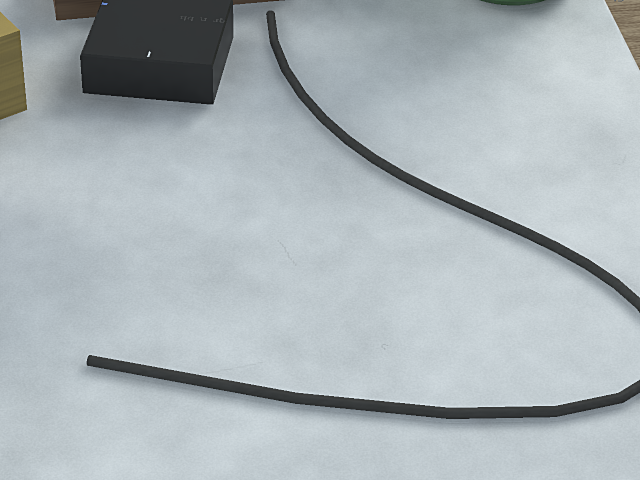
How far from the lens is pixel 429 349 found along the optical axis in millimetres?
779

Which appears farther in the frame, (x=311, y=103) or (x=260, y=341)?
(x=311, y=103)

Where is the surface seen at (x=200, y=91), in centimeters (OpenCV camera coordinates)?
(-5.4, -6.7, 89.9)

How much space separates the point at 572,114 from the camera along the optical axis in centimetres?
90.3

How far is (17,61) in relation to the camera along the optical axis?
88.0 centimetres

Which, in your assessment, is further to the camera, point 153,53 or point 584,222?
point 153,53

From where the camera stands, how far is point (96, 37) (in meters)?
0.906

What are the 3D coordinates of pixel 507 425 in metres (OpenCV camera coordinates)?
(0.070, 0.069, 0.747)

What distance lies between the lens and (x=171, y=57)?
2.934 ft

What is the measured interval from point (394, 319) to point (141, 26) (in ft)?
0.686

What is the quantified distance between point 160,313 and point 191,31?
0.563 feet

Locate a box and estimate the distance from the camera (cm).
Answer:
[158,49], 89.9 cm

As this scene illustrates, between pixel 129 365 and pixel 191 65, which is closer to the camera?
pixel 129 365

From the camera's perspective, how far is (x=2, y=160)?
2.852ft

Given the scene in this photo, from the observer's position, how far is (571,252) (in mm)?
820

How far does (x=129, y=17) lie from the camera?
919 millimetres

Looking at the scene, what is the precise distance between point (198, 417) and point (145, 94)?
0.208m

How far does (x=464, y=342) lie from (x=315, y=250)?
0.081 metres
